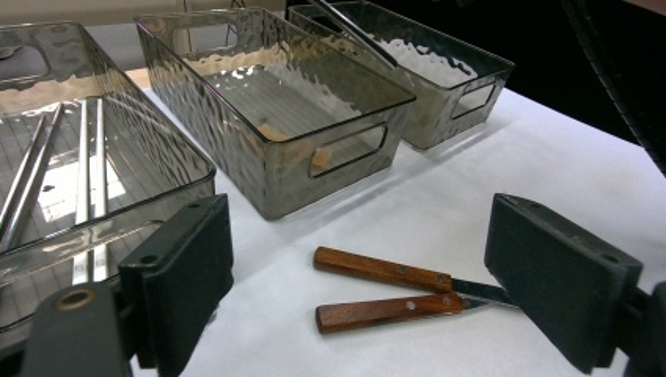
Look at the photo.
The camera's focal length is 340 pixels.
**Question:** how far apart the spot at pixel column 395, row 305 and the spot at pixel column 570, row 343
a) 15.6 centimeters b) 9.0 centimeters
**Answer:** a)

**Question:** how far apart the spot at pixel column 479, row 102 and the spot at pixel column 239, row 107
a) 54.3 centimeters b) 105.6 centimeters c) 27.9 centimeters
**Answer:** c)

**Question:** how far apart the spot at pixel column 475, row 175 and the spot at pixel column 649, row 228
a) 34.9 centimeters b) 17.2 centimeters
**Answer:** b)

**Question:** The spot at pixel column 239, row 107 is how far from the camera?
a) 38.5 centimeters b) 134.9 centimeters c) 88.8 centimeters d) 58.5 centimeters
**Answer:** a)

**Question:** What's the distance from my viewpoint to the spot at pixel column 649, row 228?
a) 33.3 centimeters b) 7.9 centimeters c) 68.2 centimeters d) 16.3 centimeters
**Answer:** a)

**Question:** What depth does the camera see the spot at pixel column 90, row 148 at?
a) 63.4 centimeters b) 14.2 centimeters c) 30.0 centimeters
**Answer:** c)

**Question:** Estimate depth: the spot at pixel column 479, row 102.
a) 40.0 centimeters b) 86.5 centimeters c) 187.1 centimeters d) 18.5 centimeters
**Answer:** a)

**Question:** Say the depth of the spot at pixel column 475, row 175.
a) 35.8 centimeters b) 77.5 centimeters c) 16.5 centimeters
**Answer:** a)

